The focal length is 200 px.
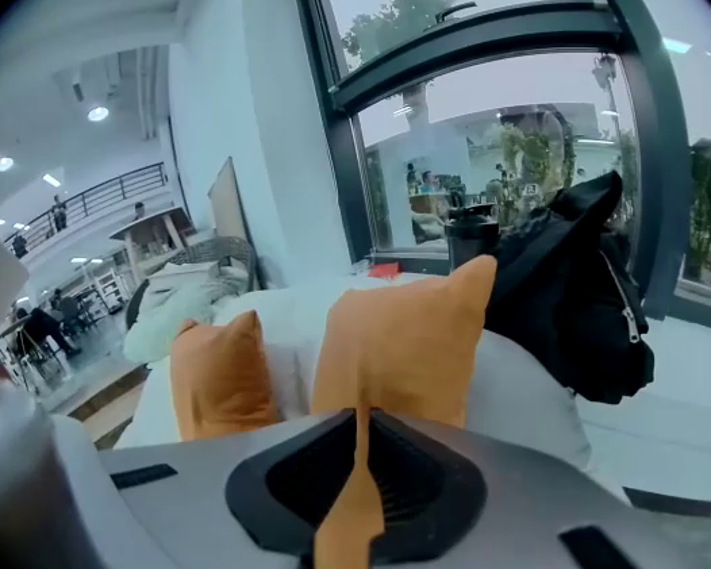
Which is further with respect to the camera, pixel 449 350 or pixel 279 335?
pixel 279 335

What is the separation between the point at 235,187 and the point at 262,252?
0.324m

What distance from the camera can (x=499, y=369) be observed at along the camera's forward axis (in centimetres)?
18.1

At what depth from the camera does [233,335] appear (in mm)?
224

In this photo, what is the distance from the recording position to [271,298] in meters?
0.387

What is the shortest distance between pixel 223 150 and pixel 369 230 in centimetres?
76.3

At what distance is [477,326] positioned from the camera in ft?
0.403

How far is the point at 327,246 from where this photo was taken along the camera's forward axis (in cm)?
73.3

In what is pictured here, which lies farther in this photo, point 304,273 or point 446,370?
point 304,273

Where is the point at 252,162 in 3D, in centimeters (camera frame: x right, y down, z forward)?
(-34.2, -41.0, 59.7)

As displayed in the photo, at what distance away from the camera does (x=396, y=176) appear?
691 millimetres

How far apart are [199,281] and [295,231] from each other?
34.1 centimetres

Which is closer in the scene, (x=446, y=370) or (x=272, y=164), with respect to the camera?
(x=446, y=370)

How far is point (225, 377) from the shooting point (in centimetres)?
20.7

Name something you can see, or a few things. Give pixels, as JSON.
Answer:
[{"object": "black bag", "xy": [579, 293]}]

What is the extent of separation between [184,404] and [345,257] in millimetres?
683

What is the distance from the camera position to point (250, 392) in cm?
22.4

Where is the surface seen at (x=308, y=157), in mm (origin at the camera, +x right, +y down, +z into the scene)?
(-157, -429, 630)
